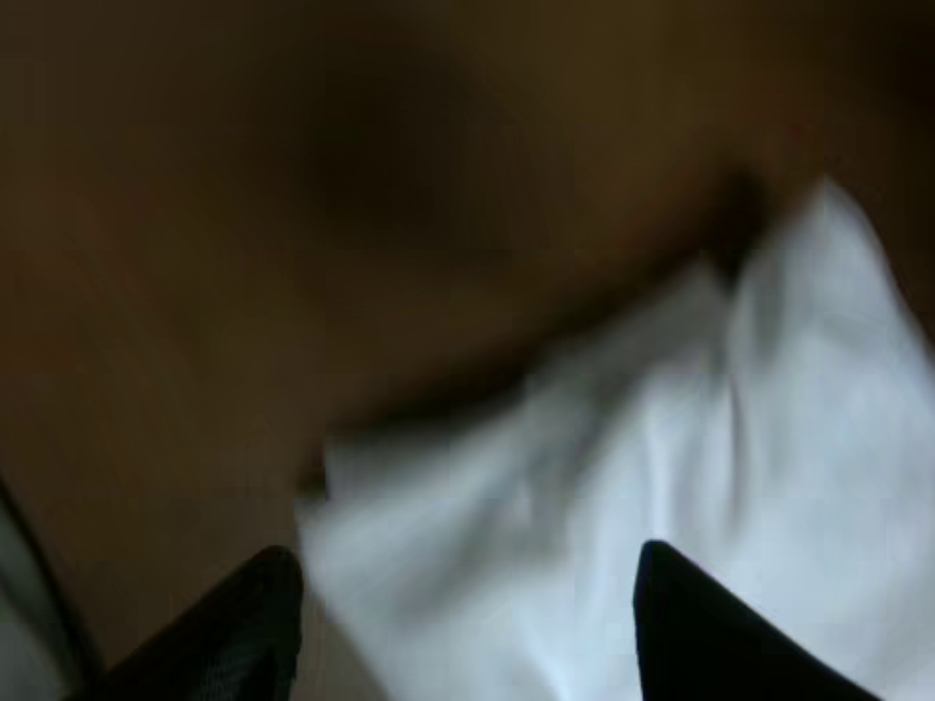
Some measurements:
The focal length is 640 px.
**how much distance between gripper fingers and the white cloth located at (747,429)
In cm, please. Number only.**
17.9

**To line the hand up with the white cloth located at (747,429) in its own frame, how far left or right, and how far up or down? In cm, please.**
right: 11.0 and down: 5.8

